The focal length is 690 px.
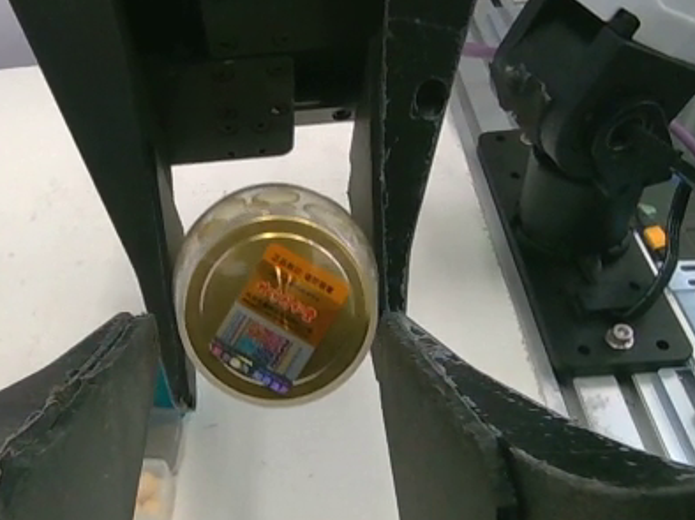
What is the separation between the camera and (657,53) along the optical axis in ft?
1.023

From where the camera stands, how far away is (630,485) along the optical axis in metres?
0.065

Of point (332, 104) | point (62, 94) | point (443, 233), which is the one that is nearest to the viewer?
point (62, 94)

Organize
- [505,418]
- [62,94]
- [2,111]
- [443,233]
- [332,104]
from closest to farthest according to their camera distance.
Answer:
[505,418] < [62,94] < [332,104] < [443,233] < [2,111]

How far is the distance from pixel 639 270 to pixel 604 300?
0.035m

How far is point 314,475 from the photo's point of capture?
330mm

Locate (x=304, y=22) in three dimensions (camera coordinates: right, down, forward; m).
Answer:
(-0.011, -0.058, 0.166)

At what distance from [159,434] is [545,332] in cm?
20.8

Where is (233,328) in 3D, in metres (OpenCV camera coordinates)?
(-0.023, 0.014, 0.135)

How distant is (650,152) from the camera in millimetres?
337

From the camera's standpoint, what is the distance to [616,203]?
0.378 m

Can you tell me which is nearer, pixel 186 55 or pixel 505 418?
pixel 505 418

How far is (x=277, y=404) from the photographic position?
0.139 metres

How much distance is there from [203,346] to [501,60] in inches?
10.85

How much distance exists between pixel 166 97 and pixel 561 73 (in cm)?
21.2

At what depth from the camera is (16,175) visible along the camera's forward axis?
0.487 m

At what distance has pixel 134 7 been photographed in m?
0.162

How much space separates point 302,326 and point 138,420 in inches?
1.43

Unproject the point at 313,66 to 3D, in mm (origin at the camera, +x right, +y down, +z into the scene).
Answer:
(-10, -55, 196)

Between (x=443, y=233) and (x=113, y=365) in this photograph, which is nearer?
(x=113, y=365)

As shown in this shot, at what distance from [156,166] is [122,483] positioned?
76 mm

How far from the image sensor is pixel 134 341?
4.86 inches

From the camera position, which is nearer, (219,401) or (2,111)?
(219,401)
